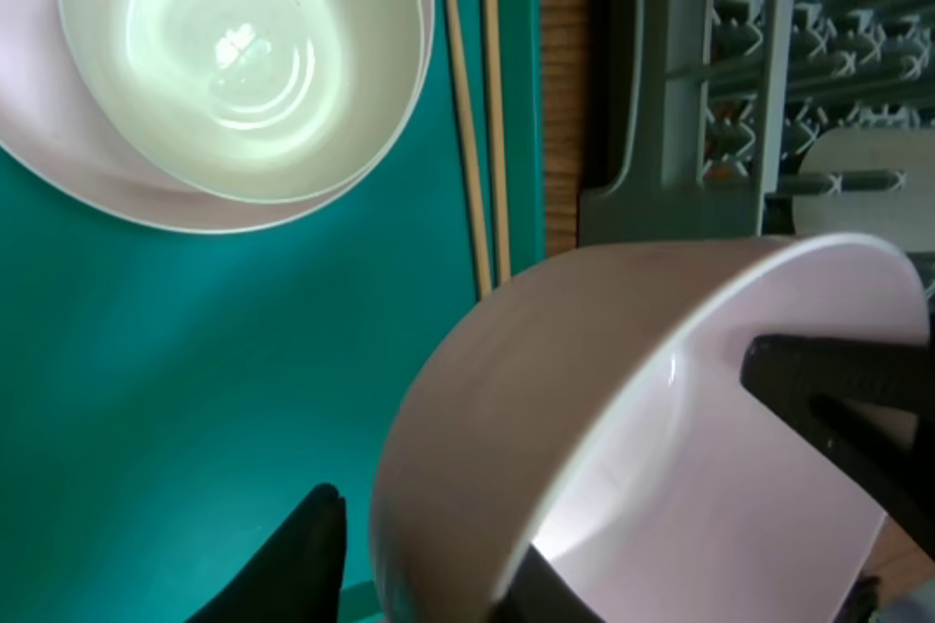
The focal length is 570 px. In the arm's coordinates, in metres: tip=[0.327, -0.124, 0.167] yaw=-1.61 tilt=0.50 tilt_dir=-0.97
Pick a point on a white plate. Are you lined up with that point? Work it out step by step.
White plate: pixel (2, 122)
Spot straight below the gripper: (395, 512)
Offset right in the picture ≈ -0.080 m
Offset up in the picture ≈ 0.080 m
Picture right, in the arm's axes = (cos(yaw), sin(yaw)) = (cos(-1.61), sin(-1.61)) = (-0.039, -0.999)
Picture up, in the arm's axes = (-sin(yaw), cos(yaw)) = (0.999, -0.039)
Move = offset right * picture right + offset up * picture up = -0.080 * (-0.039, -0.999) + 0.080 * (0.999, -0.039) = (0.083, 0.077) m
New position = tip + move = (0.327, -0.124) + (0.083, 0.077) = (0.410, -0.047) m
Length of the move = sqrt(0.083^2 + 0.077^2) = 0.113 m
Lined up (within 0.02 m)? 0.113 >= 0.02, so no
